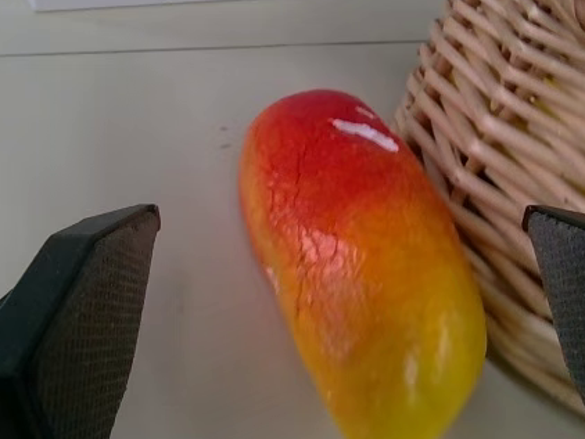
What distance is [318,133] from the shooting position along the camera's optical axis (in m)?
0.16

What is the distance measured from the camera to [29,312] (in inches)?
2.60

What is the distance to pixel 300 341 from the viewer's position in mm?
142

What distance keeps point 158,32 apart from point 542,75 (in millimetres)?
188

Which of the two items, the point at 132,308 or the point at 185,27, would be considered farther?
the point at 185,27

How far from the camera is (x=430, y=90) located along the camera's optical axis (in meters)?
0.18

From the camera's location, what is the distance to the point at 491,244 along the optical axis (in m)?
0.15

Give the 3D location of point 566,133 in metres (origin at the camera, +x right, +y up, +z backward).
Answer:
(0.064, 0.020, -0.127)

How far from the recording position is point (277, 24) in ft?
0.93

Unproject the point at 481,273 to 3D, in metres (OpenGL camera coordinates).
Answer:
(0.054, -0.015, -0.158)

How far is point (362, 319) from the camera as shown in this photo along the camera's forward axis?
129 millimetres

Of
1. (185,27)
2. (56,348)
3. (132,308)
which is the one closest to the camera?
(56,348)

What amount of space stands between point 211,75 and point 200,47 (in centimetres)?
2.3

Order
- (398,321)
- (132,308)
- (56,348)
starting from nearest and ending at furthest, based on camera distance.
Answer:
(56,348) < (132,308) < (398,321)

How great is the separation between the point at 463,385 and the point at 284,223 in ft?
0.19

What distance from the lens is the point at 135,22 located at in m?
0.26

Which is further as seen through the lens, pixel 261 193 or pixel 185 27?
pixel 185 27

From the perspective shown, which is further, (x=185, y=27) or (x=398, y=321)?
(x=185, y=27)

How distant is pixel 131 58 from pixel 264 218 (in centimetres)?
13.2

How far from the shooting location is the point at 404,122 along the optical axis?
19.2cm

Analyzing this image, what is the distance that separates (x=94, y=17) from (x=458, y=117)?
0.19m

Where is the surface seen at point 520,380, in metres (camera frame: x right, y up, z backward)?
(0.068, -0.048, -0.166)

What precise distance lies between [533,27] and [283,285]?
9.1cm
